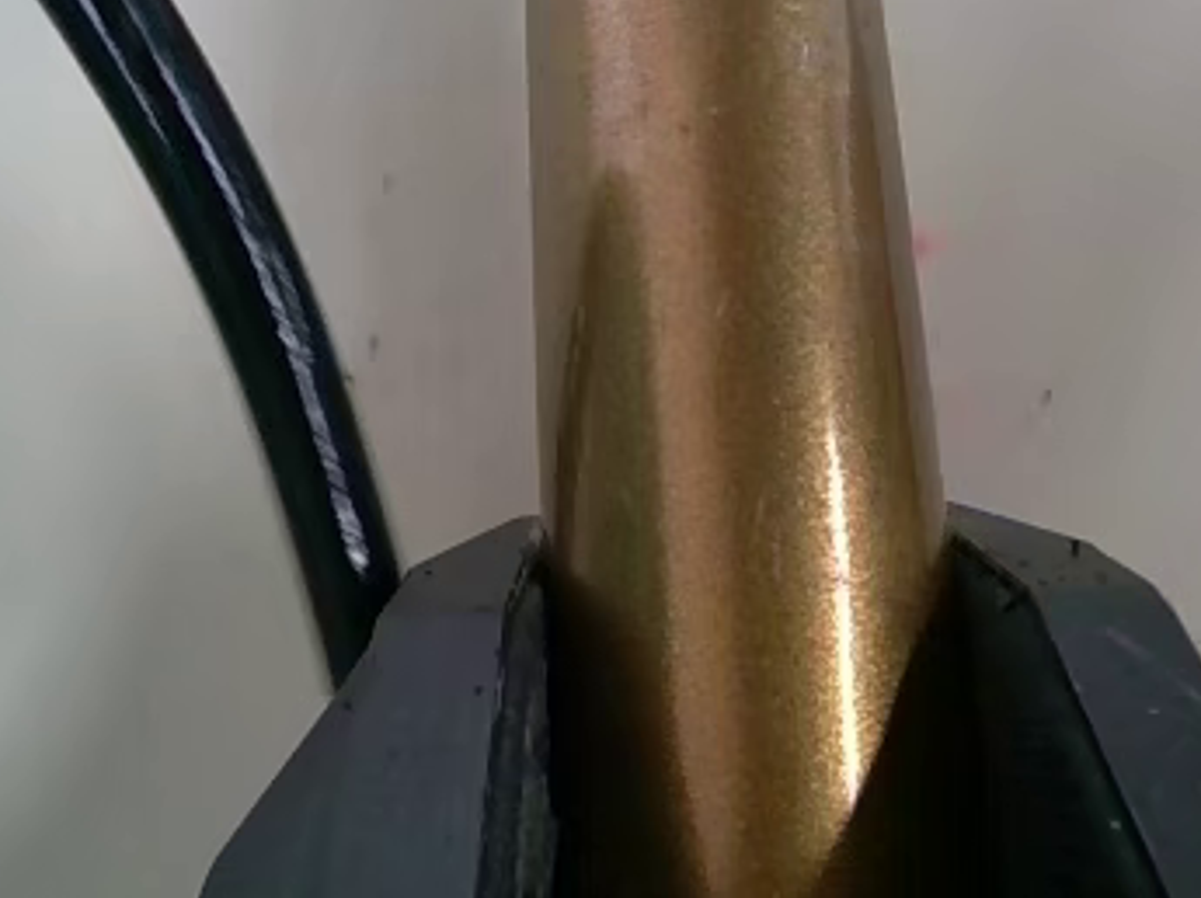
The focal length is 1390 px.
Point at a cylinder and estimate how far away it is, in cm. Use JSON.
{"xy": [732, 402], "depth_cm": 8.1}
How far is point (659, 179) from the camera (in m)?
0.088
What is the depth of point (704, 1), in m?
0.090
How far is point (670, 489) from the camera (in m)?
0.080
